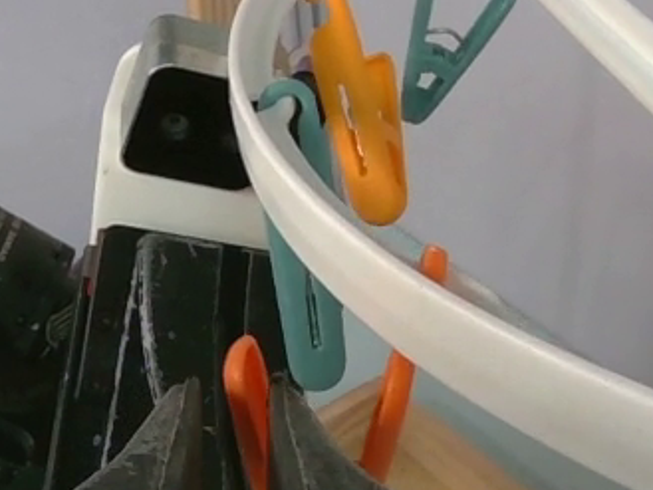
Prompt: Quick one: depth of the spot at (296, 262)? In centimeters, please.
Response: about 21.9 centimeters

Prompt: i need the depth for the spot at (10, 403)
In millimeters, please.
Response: about 306 millimeters

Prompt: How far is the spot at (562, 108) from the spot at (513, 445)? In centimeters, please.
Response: about 26.8 centimeters

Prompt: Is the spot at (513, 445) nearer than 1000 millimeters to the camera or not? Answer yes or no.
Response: yes

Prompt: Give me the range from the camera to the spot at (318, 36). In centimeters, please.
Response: about 24.7 centimeters

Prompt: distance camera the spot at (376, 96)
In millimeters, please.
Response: about 243 millimeters

